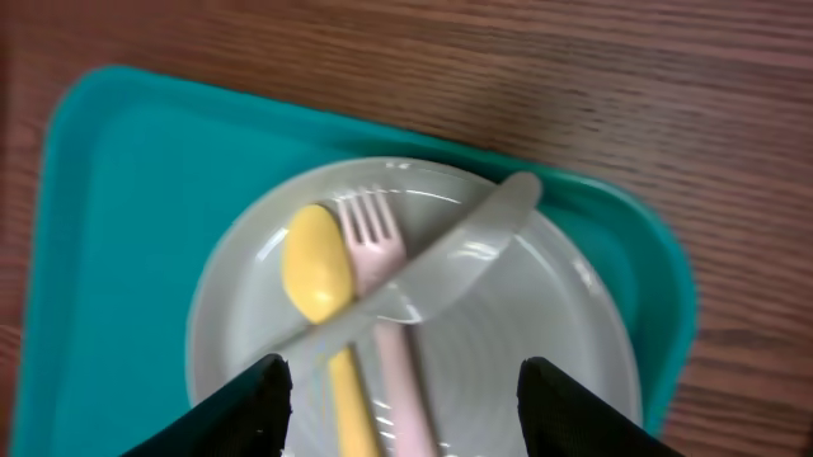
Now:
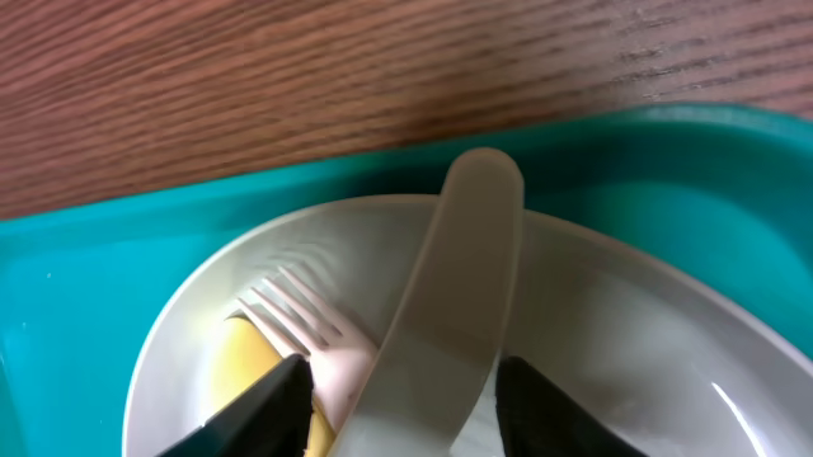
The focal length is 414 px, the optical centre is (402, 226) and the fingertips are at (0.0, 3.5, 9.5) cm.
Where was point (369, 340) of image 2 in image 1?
[404, 246]
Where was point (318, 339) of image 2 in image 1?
[374, 236]
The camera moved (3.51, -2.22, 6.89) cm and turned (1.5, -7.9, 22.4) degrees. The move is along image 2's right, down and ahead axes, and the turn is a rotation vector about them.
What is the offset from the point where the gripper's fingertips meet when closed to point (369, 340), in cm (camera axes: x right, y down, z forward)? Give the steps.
Same point in image 1: (404, 246)
Lens distortion: small
Corrected for the turn = (404, 246) rotated by (-1.5, 7.9, -22.4) degrees = (470, 243)
Parallax in x = 470 - 369 = 101 px
Pixels from centre = 470 - 402 = 68 px
Depth = (focal length × move right - pixels from centre × move ahead) / parallax = (414 × 3.51 - 68 × 6.89) / 101 = (1453.14 - 468.52) / 101 = 984.62 / 101 = 9.7 cm
Right of the camera = (x - centre x) × depth / focal length = (369 - 402) × 9.7 / 414 = -0.8 cm
Down from the camera = (y - centre y) × depth / focal length = (340 - 226) × 9.7 / 414 = 2.7 cm
Offset = (right, down, depth) - fingertips = (-0.8, 2.7, 9.7) - (0.0, 3.5, 9.5) = (-0.8, -0.8, 0.2) cm
If I closed now, would that point be between the fingertips? maybe
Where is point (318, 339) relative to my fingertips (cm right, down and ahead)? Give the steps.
Same point in image 1: (374, 236)
Lens distortion: small
Corrected for the turn = (374, 236) rotated by (-1.5, 7.9, -22.4) degrees = (438, 246)
Parallax in x = 438 - 318 = 120 px
Pixels from centre = 438 - 402 = 36 px
Depth = (focal length × move right - pixels from centre × move ahead) / parallax = (414 × 3.51 - 36 × 6.89) / 120 = (1453.14 - 248.04) / 120 = 1205.1 / 120 = 10.0 cm
Right of the camera = (x - centre x) × depth / focal length = (318 - 402) × 10.0 / 414 = -2.0 cm
Down from the camera = (y - centre y) × depth / focal length = (339 - 226) × 10.0 / 414 = 2.7 cm
Offset = (right, down, depth) - fingertips = (-2.0, 2.7, 10.0) - (0.0, 3.5, 9.5) = (-2.0, -0.8, 0.5) cm
If I closed now, would that point be between the fingertips? maybe
